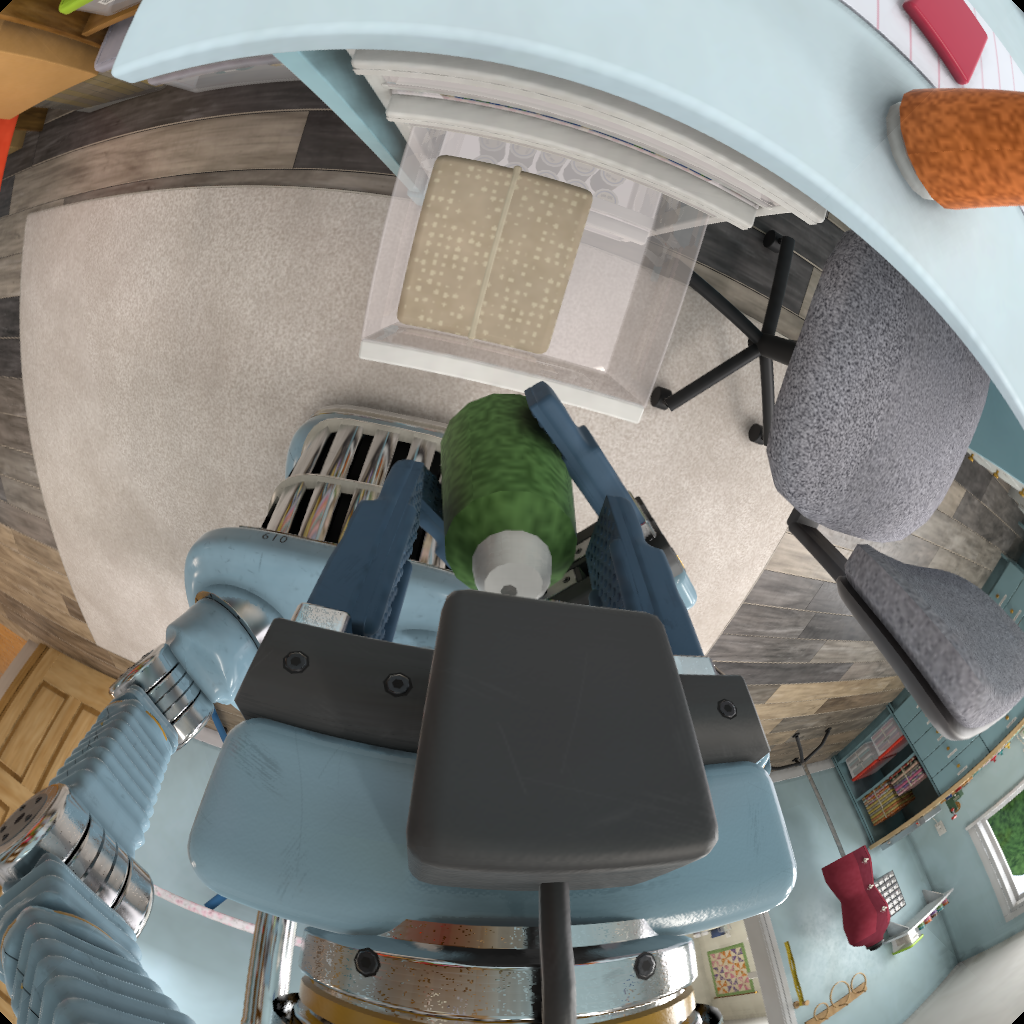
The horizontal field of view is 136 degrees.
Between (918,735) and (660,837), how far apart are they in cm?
344.9

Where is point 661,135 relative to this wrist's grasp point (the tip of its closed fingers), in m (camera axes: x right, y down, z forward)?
(0.098, -0.244, 0.034)

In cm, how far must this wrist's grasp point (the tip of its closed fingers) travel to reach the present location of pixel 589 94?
25.9

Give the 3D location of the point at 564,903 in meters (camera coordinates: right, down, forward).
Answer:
(0.005, 0.040, 0.031)

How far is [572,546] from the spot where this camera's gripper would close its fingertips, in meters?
0.028

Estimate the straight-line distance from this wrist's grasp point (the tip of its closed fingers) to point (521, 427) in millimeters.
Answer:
37

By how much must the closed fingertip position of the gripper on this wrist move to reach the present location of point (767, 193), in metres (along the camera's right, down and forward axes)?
(0.184, -0.227, 0.052)

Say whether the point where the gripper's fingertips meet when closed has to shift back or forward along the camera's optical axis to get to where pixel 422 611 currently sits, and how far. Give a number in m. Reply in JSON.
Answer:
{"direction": "forward", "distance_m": 0.381}

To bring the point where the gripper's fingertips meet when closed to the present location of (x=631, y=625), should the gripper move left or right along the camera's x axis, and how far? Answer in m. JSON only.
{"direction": "right", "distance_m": 0.017}

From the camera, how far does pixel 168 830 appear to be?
1.103m

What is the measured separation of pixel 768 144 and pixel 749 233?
912 millimetres

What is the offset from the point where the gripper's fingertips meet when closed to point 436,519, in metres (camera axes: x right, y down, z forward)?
(-0.032, 0.004, 0.026)

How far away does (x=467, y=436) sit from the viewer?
17.6 centimetres

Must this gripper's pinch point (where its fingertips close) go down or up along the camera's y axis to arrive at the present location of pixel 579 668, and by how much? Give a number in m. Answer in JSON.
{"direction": "down", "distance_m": 0.019}

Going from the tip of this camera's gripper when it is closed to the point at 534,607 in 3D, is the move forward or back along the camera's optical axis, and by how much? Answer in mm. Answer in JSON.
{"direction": "back", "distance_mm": 103}

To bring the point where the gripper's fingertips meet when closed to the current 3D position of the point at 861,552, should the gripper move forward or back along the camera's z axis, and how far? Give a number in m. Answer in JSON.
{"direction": "forward", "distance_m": 0.169}

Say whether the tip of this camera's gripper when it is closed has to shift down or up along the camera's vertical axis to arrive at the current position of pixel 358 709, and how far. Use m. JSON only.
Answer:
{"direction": "down", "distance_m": 0.031}

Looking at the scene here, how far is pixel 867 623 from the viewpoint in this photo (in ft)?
0.948

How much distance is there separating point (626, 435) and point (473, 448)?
2.882 feet

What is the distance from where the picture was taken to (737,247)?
75.6cm
